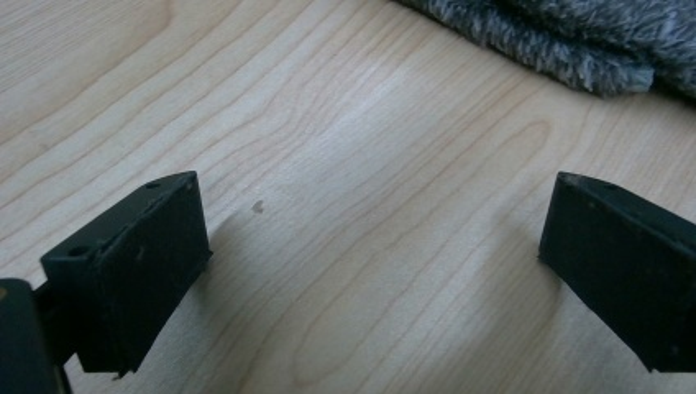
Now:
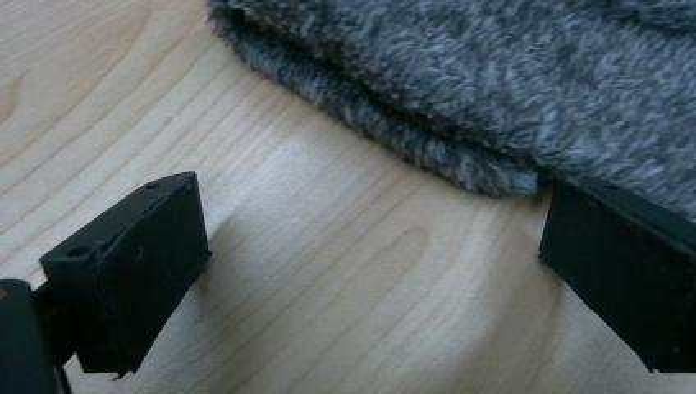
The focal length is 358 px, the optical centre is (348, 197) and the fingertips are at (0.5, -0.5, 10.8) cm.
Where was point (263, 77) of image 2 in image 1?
[388, 1]
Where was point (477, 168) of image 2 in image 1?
[598, 65]
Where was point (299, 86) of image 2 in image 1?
[429, 2]
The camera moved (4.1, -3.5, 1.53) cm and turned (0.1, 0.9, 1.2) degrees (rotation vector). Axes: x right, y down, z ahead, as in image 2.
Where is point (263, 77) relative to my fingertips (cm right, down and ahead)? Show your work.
Same point in image 1: (388, 1)
Lens distortion: small
With the camera's turn undone = (388, 1) rotated by (-0.1, -0.9, -1.2) degrees = (378, 1)
Disparity in x = 378 - 263 = 115 px
Pixels from centre = 378 - 348 = 30 px
Depth = (focal length · move right - pixels from centre · move ahead) / disparity = (358 · 4.1 - 30 · 1.53) / 115 = (1467.8 - 45.9) / 115 = 1421.9 / 115 = 12.4 cm
Right of the camera = (x - centre x) · depth / focal length = (263 - 348) · 12.4 / 358 = -2.9 cm
Down from the camera = (y - centre y) · depth / focal length = (77 - 197) · 12.4 / 358 = -4.2 cm
Offset = (right, down, depth) - fingertips = (-2.9, -4.2, 12.4) - (0.5, -0.5, 10.8) = (-3.4, -3.7, 1.6) cm
Between the fingers? no
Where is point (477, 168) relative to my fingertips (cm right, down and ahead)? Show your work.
Same point in image 1: (598, 65)
Lens distortion: small
With the camera's turn undone = (598, 65) rotated by (-0.1, -0.9, -1.2) degrees = (587, 62)
Disparity in x = 587 - 477 = 110 px
Pixels from centre = 587 - 348 = 239 px
Depth = (focal length · move right - pixels from centre · move ahead) / disparity = (358 · 4.1 - 239 · 1.53) / 110 = (1467.8 - 365.67) / 110 = 1102.13 / 110 = 10.0 cm
Right of the camera = (x - centre x) · depth / focal length = (477 - 348) · 10.0 / 358 = 3.6 cm
Down from the camera = (y - centre y) · depth / focal length = (168 - 197) · 10.0 / 358 = -0.8 cm
Offset = (right, down, depth) - fingertips = (3.6, -0.8, 10.0) - (0.5, -0.5, 10.8) = (3.1, -0.3, -0.8) cm
Between the fingers? maybe
